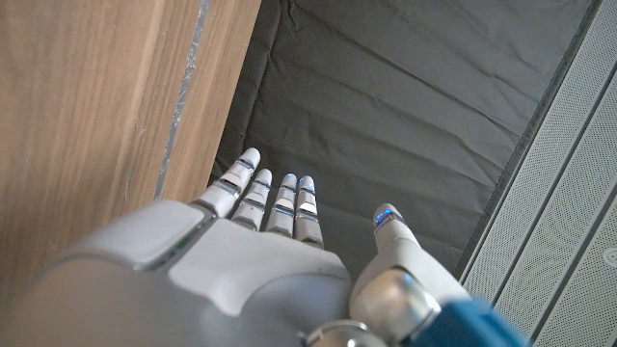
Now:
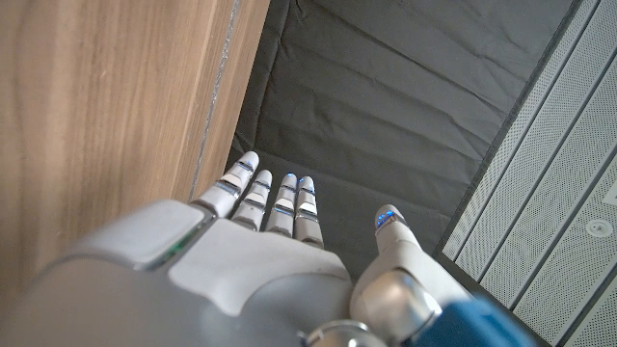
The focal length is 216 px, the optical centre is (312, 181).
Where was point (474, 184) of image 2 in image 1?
[488, 213]
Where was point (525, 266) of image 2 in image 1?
[540, 299]
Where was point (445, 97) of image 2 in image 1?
[454, 118]
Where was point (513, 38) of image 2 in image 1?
[523, 56]
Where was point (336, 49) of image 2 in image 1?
[333, 65]
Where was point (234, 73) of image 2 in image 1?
[210, 89]
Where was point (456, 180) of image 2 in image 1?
[468, 209]
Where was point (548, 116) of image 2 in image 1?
[548, 137]
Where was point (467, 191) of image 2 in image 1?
[480, 221]
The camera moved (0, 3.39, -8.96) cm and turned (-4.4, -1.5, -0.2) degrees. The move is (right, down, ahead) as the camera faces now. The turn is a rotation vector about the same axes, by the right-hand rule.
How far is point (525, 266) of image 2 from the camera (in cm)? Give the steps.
In image 1: (540, 299)
Lens distortion: small, but non-square pixels can throw off triangulation
Estimated depth ≈ 114.4 cm
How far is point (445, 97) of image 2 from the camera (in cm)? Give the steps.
In image 1: (454, 118)
Lens distortion: small, but non-square pixels can throw off triangulation
Estimated depth ≈ 66.9 cm
